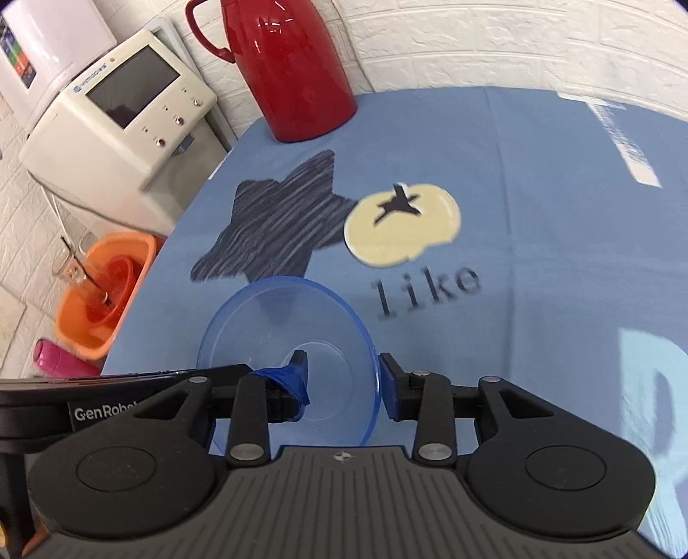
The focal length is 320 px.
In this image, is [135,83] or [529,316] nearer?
[529,316]

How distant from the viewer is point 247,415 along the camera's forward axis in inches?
2.84

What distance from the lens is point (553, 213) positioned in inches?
9.37

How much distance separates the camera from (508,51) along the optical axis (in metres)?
0.323

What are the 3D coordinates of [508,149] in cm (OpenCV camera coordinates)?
(18.0, -14.2, 29.6)

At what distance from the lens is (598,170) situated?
245 mm

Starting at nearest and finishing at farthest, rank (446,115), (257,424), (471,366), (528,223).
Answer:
1. (257,424)
2. (471,366)
3. (528,223)
4. (446,115)

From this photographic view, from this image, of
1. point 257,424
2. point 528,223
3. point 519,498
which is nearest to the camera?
point 519,498

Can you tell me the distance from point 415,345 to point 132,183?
0.494m

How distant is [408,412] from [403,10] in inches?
18.72

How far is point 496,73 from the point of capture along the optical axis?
0.361 metres

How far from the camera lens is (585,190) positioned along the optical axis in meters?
0.239

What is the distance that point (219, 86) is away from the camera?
497 millimetres

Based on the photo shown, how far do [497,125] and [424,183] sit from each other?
0.141 m

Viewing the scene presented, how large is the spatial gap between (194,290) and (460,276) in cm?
26.6

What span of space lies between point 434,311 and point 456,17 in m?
0.398

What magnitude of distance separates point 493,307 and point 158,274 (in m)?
0.377

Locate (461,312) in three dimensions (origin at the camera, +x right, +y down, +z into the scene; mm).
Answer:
(85, 23, 221)

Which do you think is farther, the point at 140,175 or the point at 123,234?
the point at 123,234

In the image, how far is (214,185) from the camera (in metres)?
0.434

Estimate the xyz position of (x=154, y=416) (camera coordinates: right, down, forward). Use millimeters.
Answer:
(-50, 36, 69)

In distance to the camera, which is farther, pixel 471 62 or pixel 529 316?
pixel 471 62

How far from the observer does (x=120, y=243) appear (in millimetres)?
608
